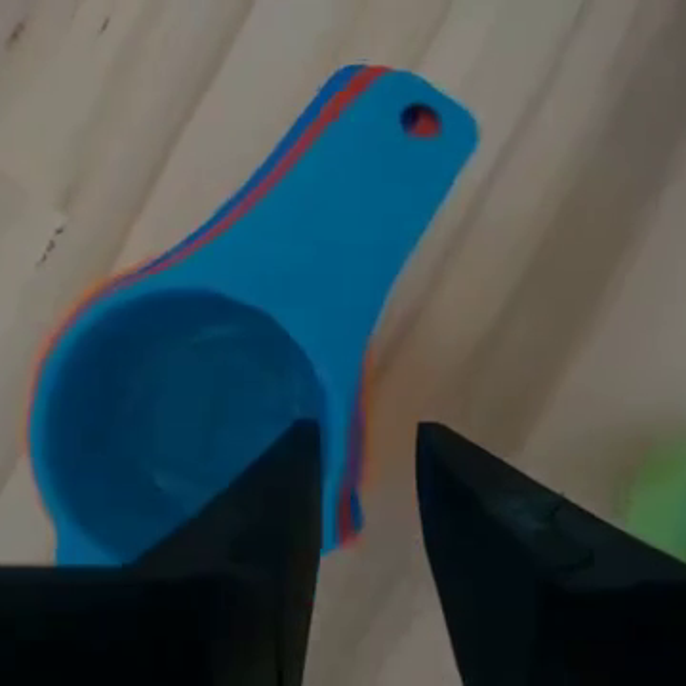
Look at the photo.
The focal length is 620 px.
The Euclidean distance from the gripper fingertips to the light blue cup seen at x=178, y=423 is 67 millimeters.
